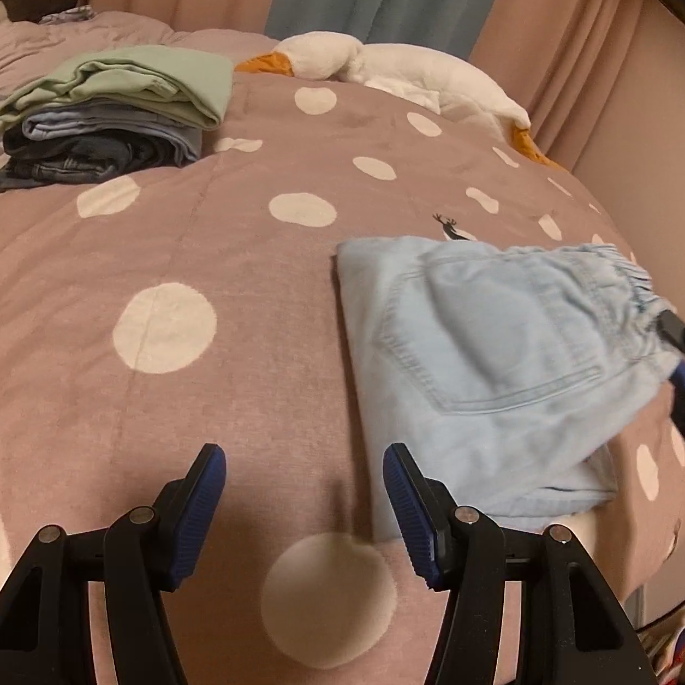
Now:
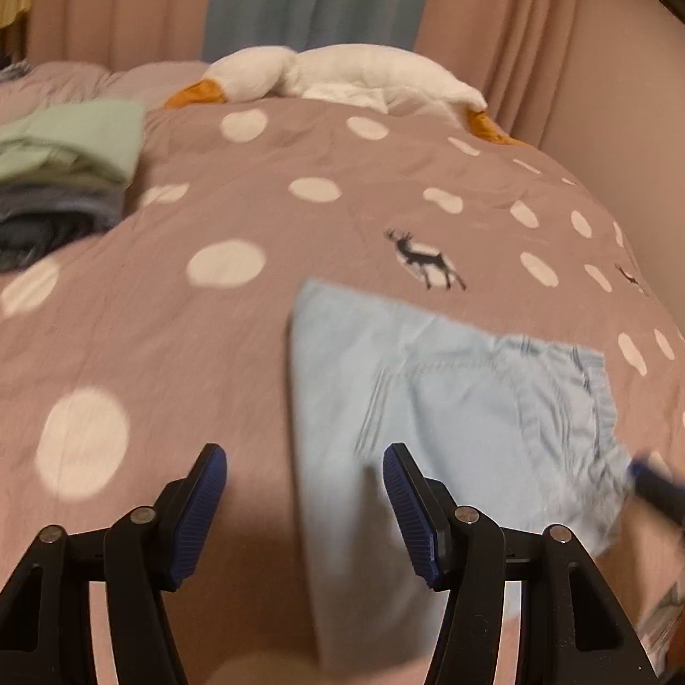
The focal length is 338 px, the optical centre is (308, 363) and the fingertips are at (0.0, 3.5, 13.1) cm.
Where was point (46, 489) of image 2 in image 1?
[122, 363]
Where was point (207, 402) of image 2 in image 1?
[293, 310]
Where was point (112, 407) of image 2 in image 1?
[201, 301]
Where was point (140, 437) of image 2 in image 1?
[229, 327]
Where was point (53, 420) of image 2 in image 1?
[135, 305]
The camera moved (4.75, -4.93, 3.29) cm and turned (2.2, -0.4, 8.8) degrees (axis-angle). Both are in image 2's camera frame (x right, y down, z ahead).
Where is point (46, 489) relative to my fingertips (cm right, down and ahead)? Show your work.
Same point in image 1: (122, 363)
Lens distortion: too large to triangulate
Estimated depth ≈ 14.2 cm
Right of the camera ≈ -15.3 cm
Down from the camera ≈ 7.4 cm
From the fingertips = (right, down, depth) - fingertips = (-15.3, 7.4, 14.2) - (0.0, 3.5, 13.1) = (-15.3, 3.9, 1.1) cm
If I closed now, would that point be between the fingertips? no
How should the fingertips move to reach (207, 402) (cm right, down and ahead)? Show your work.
Same point in image 1: (293, 310)
Lens distortion: small
Corrected for the turn = (293, 310) rotated by (-2.2, 0.4, -8.8) degrees = (289, 326)
Parallax in x = 289 - 207 = 82 px
Pixels from centre = 289 - 308 = -19 px
Depth = (focal length × move right - pixels from centre × move ahead) / parallax = (338 × 4.75 - (-19) × 3.29) / 82 = (1605.5 - (-62.51)) / 82 = 1668.01 / 82 = 20.3 cm
Right of the camera ≈ -6.3 cm
Down from the camera ≈ 2.5 cm
From the fingertips = (right, down, depth) - fingertips = (-6.3, 2.5, 20.3) - (0.0, 3.5, 13.1) = (-6.3, -1.0, 7.2) cm
If I closed now, would that point be between the fingertips? no
